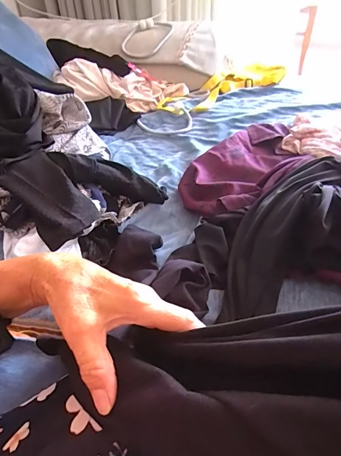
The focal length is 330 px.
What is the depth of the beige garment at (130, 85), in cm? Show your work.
Opposite edges: (62, 66), (185, 95)
Real size ≈ 34.9 cm
Size in pixels = sqrt((185 - 62)^2 + (95 - 66)^2) = 126 px
Distance = focal length * real size / size in pixels = 330 * 34.9 / 126 = 91.4 cm
